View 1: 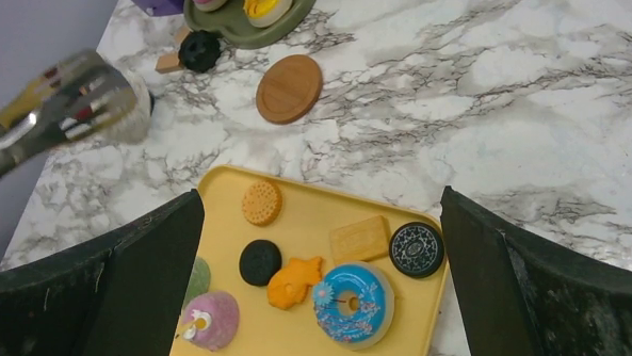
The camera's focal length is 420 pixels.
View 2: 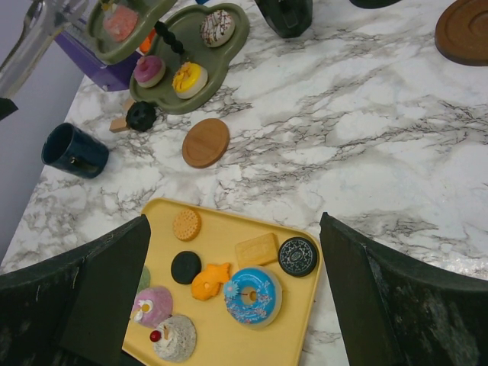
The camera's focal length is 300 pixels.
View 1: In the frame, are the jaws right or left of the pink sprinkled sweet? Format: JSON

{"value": "right"}

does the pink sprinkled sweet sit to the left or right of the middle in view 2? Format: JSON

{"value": "left"}

